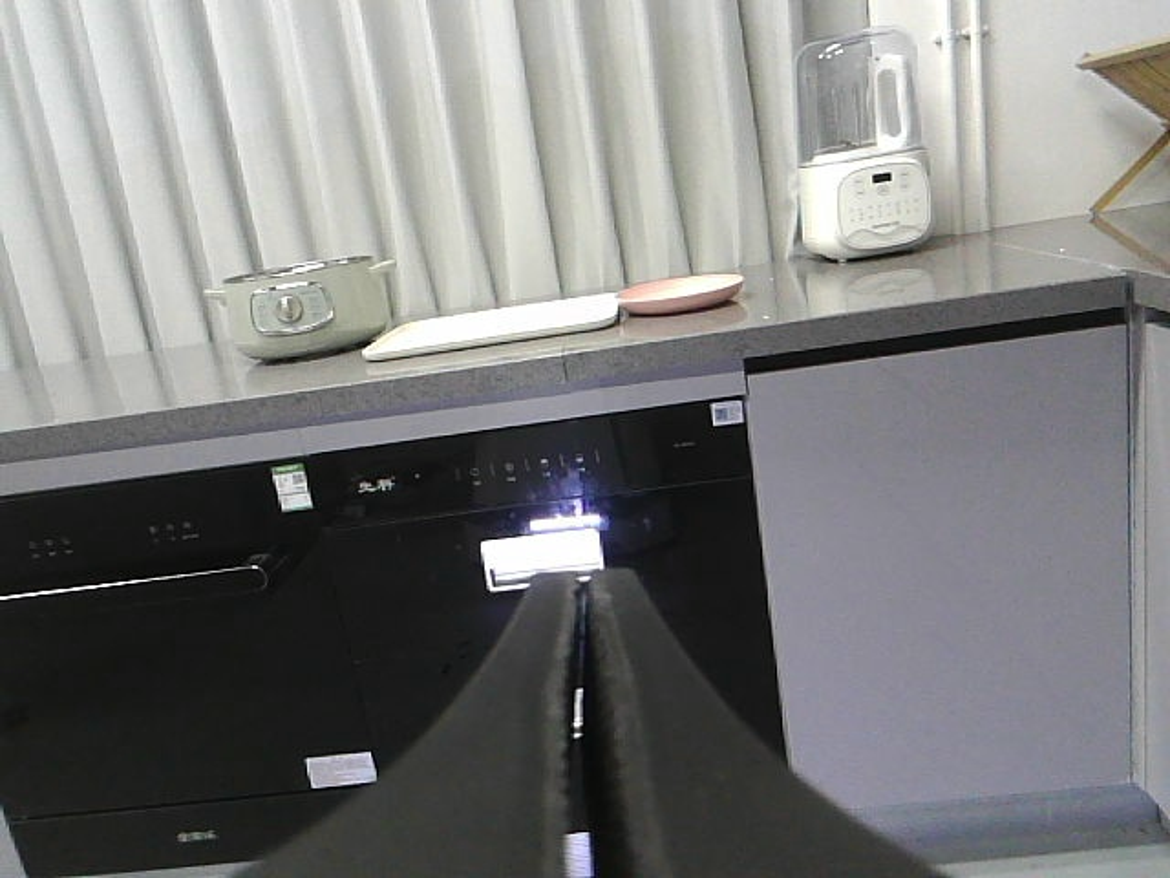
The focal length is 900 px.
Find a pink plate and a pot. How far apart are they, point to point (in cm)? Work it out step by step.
Pink plate: at (701, 291), depth: about 128.1 cm
Pot: at (302, 310), depth: about 137.5 cm
Gap across the image: about 59.2 cm
Depth gap = 137.5 - 128.1 = 9.4 cm
Total distance = sqrt(gap across the image^2 + depth gap^2) = sqrt(59.2^2 + 9.4^2) = 59.9 cm
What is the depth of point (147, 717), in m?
1.330
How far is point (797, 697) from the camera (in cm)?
127.5
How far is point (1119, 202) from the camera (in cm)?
164.2
